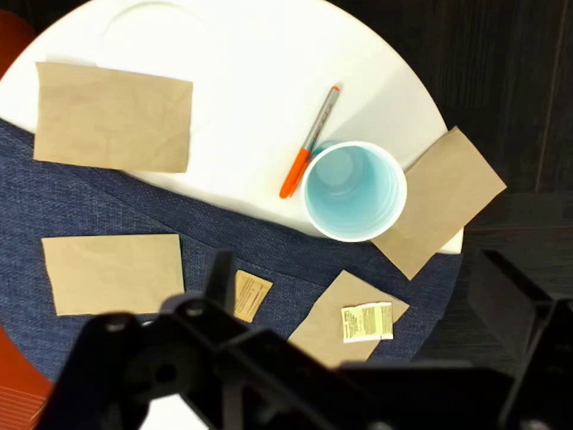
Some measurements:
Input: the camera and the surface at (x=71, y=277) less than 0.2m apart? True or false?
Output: false
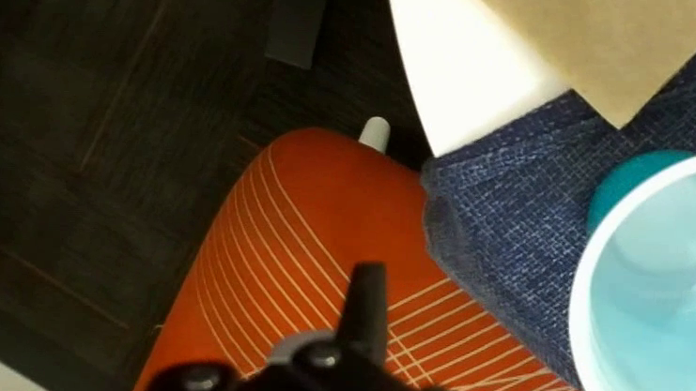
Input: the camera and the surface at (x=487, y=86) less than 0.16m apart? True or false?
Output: false
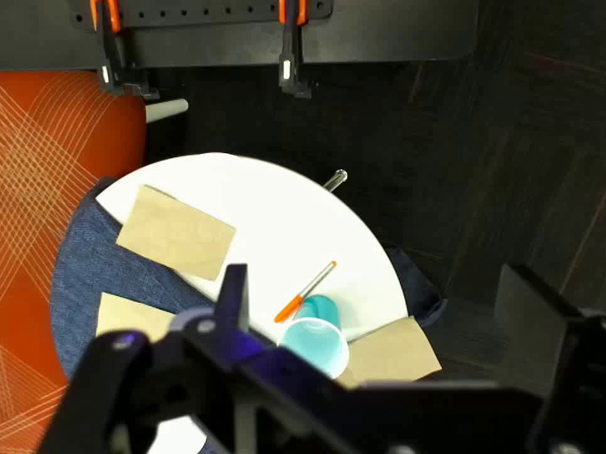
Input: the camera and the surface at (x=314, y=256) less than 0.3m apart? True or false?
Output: false
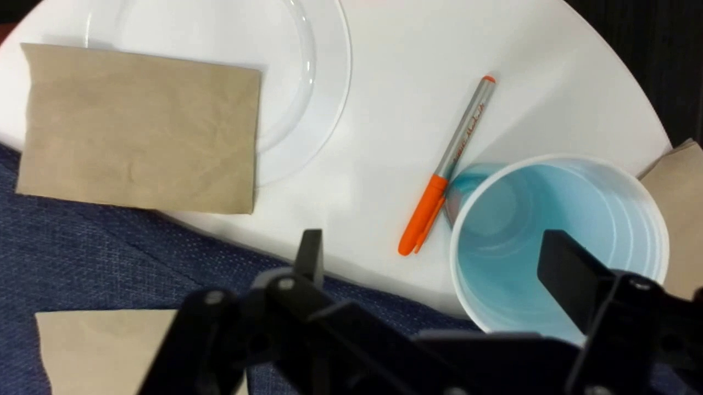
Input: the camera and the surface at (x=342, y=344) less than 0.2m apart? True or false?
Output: true
